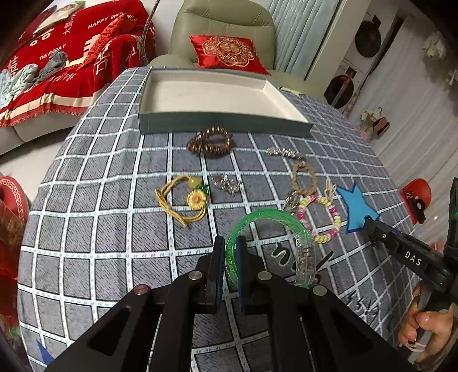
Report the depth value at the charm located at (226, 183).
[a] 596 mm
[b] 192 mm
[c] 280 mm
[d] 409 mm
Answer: b
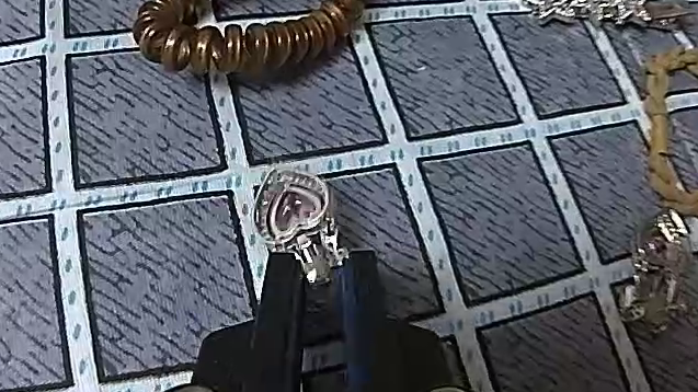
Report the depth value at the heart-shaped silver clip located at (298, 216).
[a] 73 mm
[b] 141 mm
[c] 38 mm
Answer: b
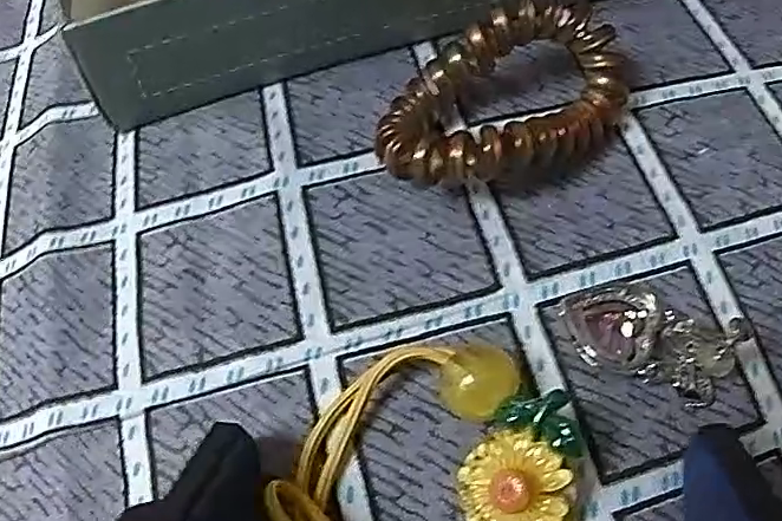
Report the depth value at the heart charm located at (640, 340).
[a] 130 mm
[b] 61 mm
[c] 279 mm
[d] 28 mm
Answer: a
